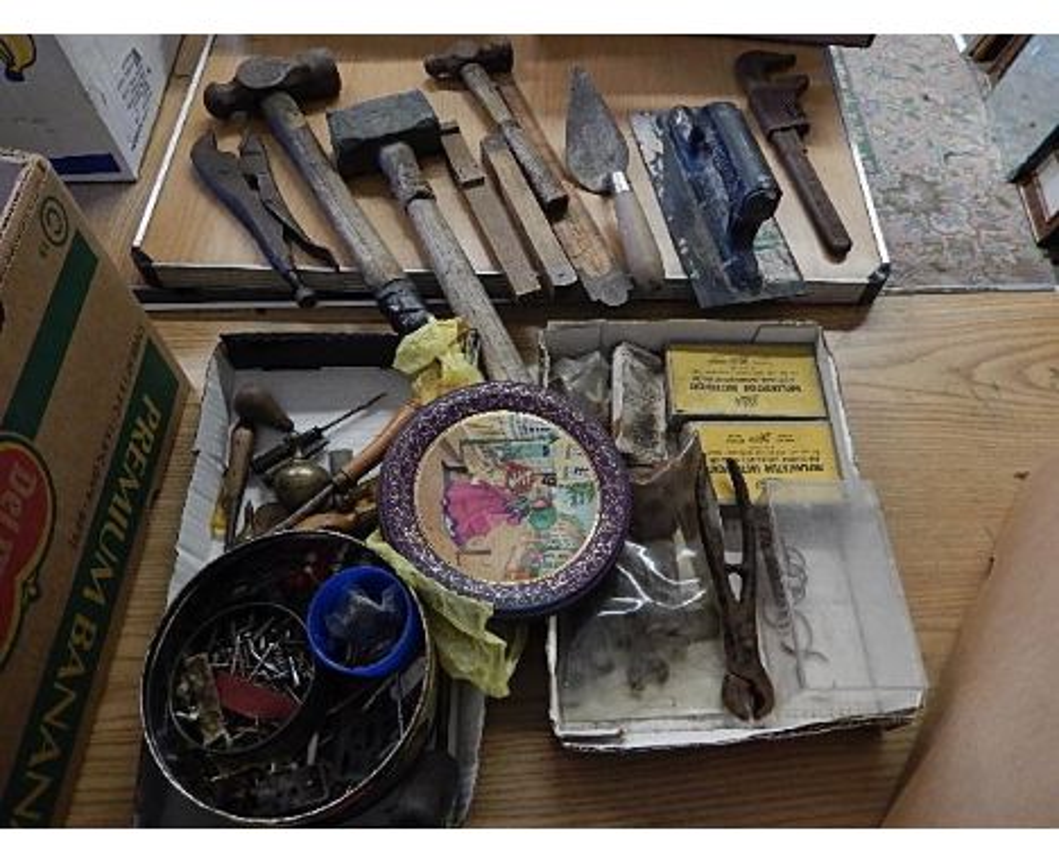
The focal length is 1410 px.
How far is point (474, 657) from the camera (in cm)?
101.2
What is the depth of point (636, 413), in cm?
114.9
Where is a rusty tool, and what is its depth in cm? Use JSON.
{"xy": [399, 161], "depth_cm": 127.3}
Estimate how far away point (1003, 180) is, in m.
1.400
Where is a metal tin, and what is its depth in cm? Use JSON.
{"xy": [290, 589], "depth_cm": 103.7}
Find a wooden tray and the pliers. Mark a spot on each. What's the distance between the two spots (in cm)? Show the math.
Wooden tray: at (541, 71), depth ≈ 141.1 cm
Pliers: at (736, 610), depth ≈ 104.5 cm
Gap in the image plane ≈ 51.4 cm
Depth gap = 141.1 - 104.5 = 36.6 cm
Distance = sqrt(gap in the image plane^2 + depth gap^2) = sqrt(51.4^2 + 36.6^2) = 63.1 cm
